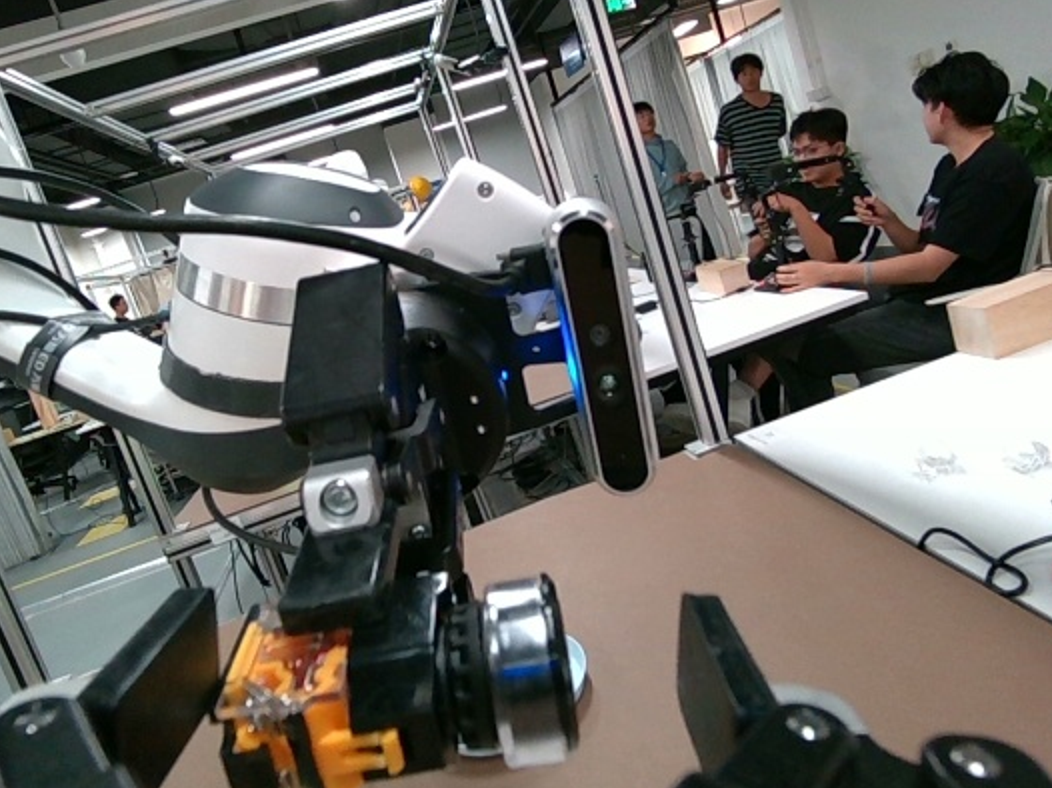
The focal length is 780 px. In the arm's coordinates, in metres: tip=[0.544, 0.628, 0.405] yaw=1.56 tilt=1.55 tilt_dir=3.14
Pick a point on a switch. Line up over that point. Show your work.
Switch: pixel (403, 685)
Going straight down, the gripper lands at: (501, 728)
Offset right in the image ~ -0.017 m
Offset up in the image ~ 0.001 m
Image right, in the arm's axes = (cos(yaw), sin(yaw)) = (cos(1.56), sin(1.56)) = (0.011, 1.000)
Image up, in the arm's axes = (-sin(yaw), cos(yaw)) = (-1.000, 0.011)
Move = offset right * image right + offset up * image up = -0.017 * (0.011, 1.000) + 0.001 * (-1.000, 0.011) = (-0.001, -0.017) m
Goal = tip + move = (0.544, 0.628) + (-0.001, -0.017) = (0.543, 0.611) m
Distance to move = sqrt((-0.001)**2 + (-0.017)**2) = 0.017 m
Lined up before moving (within 0.02 m)? 0.017 < 0.02, so yes
